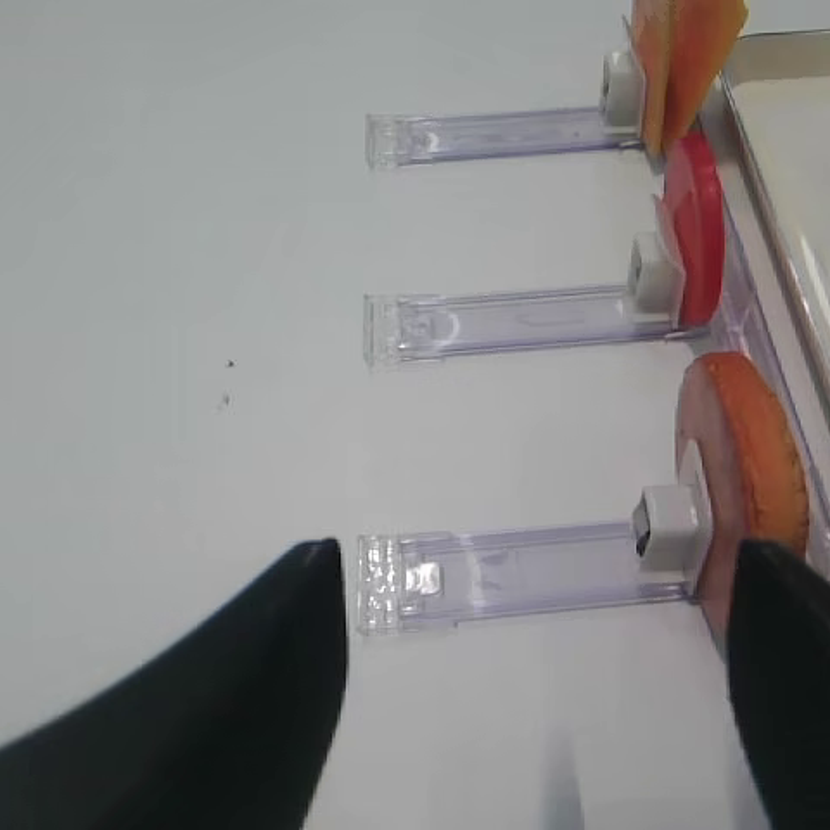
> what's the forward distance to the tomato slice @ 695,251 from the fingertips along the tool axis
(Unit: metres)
0.25 metres
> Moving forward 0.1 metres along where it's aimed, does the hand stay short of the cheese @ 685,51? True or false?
true
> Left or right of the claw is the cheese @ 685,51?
right
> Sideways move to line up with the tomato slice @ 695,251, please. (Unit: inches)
3 inches to the right
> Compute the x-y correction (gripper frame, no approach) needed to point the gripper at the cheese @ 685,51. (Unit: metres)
0.08 metres to the right, 0.07 metres up
